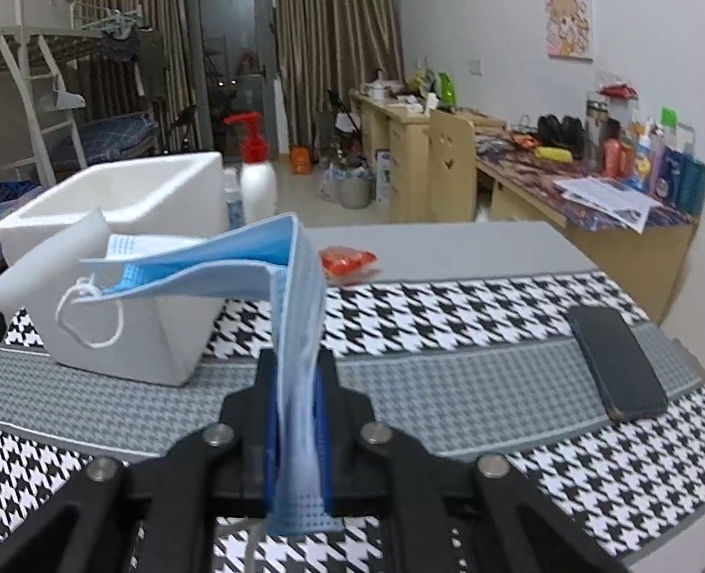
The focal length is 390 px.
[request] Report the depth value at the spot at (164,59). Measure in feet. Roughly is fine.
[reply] Around 9 ft
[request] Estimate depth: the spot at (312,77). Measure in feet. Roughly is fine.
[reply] Around 11 ft
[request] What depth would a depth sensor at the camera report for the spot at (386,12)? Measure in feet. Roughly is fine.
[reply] Around 10 ft
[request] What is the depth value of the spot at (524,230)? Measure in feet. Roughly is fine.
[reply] Around 2 ft
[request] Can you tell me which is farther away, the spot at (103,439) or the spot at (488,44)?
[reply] The spot at (488,44)
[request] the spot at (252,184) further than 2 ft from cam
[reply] No
